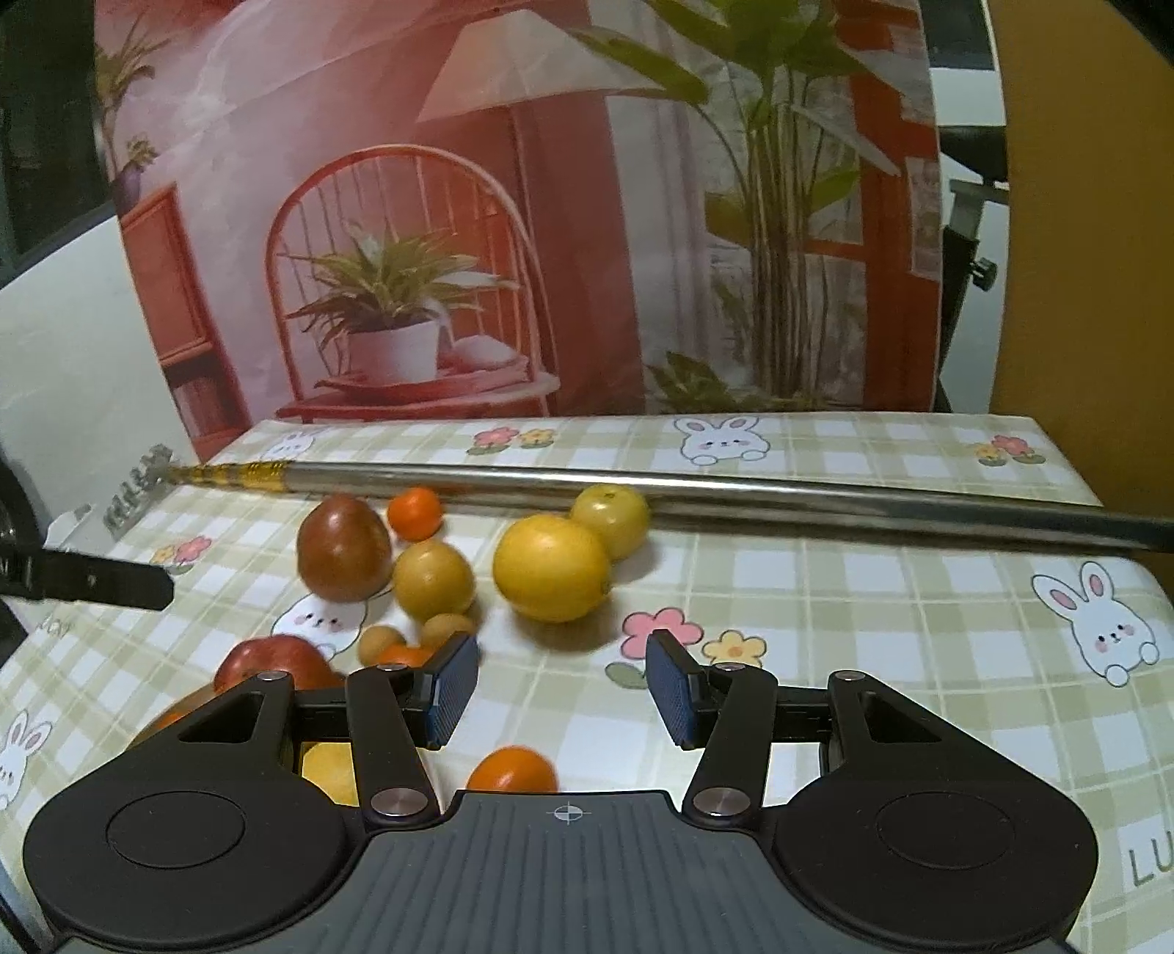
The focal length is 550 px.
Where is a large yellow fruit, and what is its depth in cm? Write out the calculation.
Pixel: (552, 568)
Edge pixels: (492, 568), (610, 568)
Span in pixels = 610 − 492 = 118 px
Actual span ≈ 6.0 cm
Distance = focal length × actual span / span in pixels = 550 × 6.0 / 118 = 28.0 cm
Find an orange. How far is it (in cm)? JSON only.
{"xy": [515, 766], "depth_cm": 18.9}
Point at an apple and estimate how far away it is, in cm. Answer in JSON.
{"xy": [287, 654], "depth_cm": 21.1}
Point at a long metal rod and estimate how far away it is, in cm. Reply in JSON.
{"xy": [931, 514], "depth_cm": 27.7}
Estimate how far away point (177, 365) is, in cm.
77.8
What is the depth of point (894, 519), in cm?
28.7
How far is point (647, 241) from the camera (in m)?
0.574
